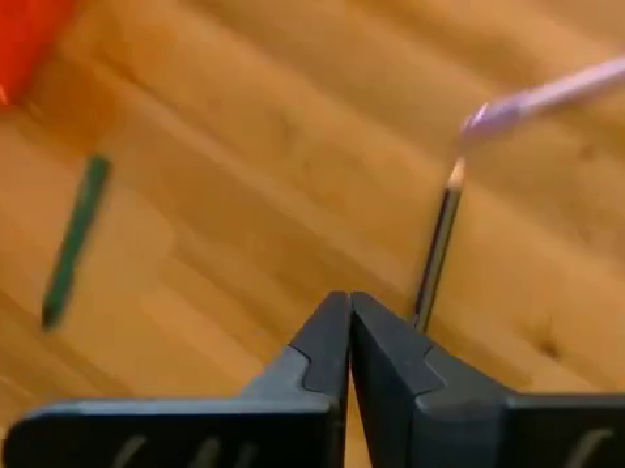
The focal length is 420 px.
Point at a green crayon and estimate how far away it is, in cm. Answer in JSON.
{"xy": [75, 235], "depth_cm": 20.9}
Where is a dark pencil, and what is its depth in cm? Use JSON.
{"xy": [434, 255], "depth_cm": 19.1}
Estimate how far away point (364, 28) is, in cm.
20.3
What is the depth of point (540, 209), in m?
0.188
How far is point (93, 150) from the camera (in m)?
0.212
